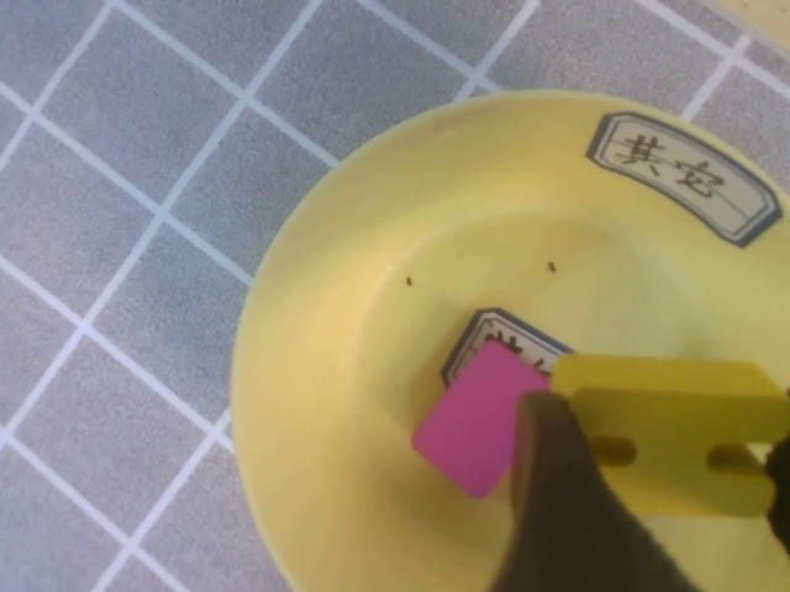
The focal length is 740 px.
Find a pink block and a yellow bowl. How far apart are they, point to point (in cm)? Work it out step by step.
Pink block: at (467, 434), depth ≈ 17.7 cm
Yellow bowl: at (442, 222), depth ≈ 18.6 cm
Gap across the image ≈ 5.2 cm
Depth gap = 18.6 − 17.7 = 0.9 cm
Straight-line distance = √(gap across the image² + depth gap²) = √(5.2² + 0.9²) = 5.3 cm
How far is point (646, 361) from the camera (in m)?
0.125
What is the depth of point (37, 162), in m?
0.212
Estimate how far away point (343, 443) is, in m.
0.184
